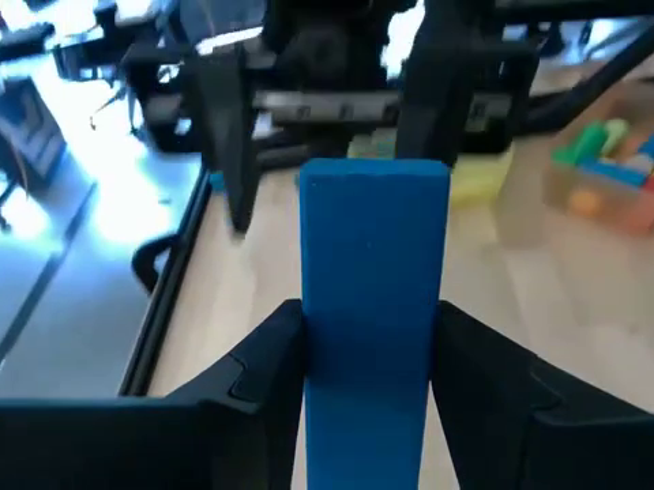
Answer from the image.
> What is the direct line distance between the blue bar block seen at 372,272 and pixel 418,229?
1.3 centimetres
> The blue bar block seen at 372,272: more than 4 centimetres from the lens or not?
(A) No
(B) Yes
B
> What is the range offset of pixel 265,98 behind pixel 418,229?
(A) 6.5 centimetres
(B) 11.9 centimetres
B
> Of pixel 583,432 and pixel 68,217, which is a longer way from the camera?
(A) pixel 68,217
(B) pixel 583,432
A
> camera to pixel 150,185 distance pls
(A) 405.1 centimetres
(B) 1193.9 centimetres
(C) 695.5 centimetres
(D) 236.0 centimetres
D
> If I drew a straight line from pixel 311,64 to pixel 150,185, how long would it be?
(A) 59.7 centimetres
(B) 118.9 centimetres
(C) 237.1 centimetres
C
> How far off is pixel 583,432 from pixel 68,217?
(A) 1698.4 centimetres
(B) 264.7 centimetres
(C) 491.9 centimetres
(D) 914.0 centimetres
B
